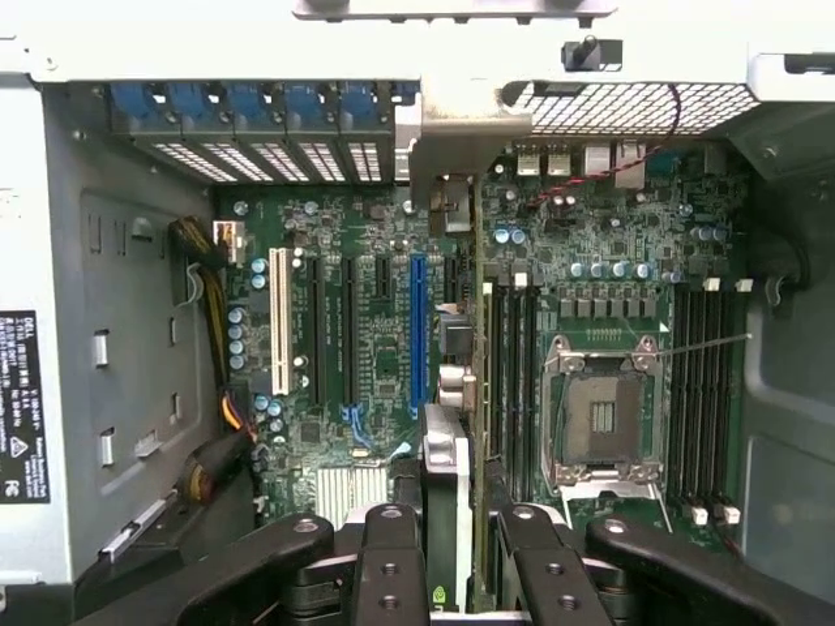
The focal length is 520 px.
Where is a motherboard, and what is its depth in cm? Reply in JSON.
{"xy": [609, 274], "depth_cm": 31.3}
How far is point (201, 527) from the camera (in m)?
0.226
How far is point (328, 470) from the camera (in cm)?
31.4
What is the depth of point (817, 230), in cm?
26.6
